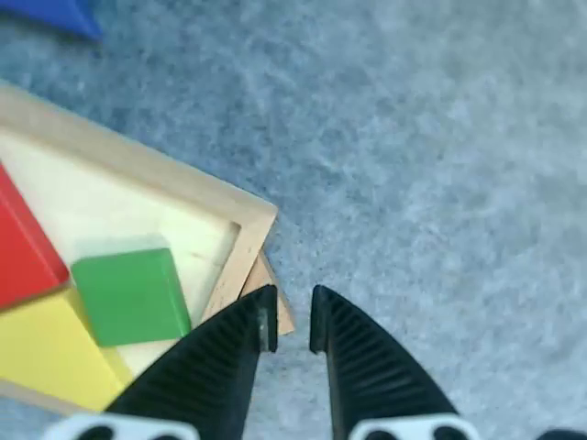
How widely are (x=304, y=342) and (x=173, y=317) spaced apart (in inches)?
2.09

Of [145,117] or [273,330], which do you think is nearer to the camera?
[273,330]

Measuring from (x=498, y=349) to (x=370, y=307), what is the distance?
0.057m

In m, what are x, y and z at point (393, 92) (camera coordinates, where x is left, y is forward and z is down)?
(-0.029, 0.137, -0.042)

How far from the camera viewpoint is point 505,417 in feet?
0.597

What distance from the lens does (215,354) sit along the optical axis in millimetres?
94

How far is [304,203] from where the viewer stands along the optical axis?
0.150 metres

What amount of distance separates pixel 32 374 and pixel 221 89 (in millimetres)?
135

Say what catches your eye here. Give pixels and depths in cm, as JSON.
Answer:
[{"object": "green square", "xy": [131, 295], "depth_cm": 15.2}, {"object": "yellow triangle", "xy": [46, 353], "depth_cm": 16.1}]

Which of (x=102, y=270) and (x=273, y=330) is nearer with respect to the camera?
(x=273, y=330)

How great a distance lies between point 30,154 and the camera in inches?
5.60

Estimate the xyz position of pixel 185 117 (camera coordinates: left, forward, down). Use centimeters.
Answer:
(4.0, 14.0, -3.5)

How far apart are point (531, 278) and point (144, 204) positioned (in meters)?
0.147

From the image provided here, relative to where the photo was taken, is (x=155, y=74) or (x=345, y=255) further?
(x=345, y=255)

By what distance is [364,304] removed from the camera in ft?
0.536

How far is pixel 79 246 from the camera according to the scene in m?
0.154

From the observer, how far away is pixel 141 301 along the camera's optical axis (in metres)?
0.153

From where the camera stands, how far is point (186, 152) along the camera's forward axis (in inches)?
5.68
